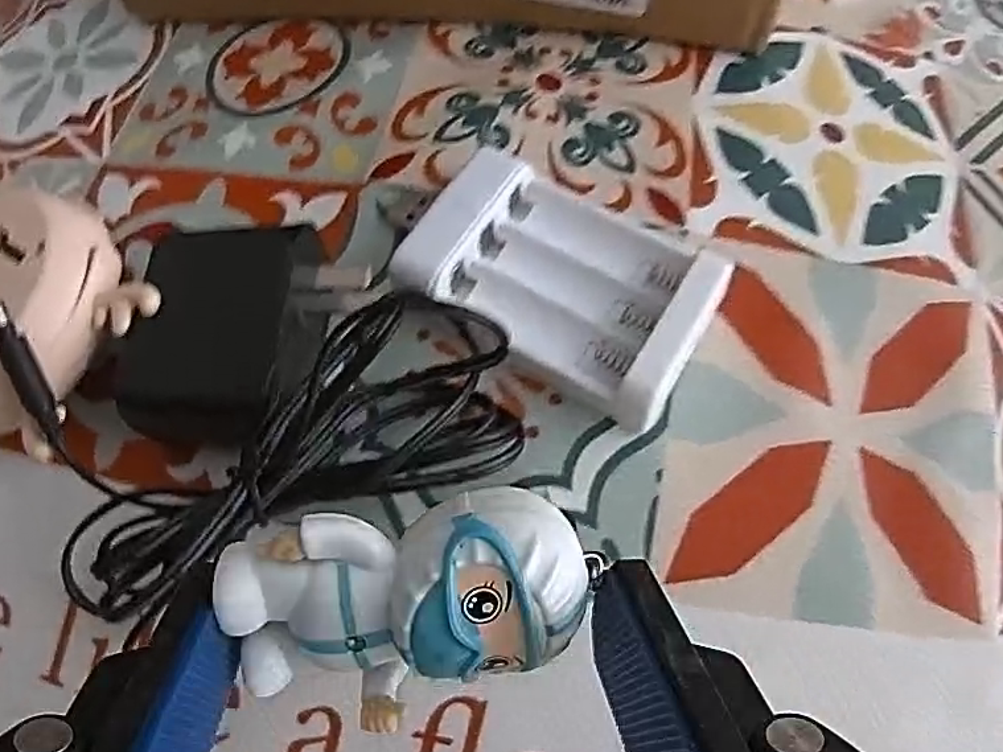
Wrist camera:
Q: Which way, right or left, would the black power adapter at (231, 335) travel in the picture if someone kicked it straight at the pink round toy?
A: Left
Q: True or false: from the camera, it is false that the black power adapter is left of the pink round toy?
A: True
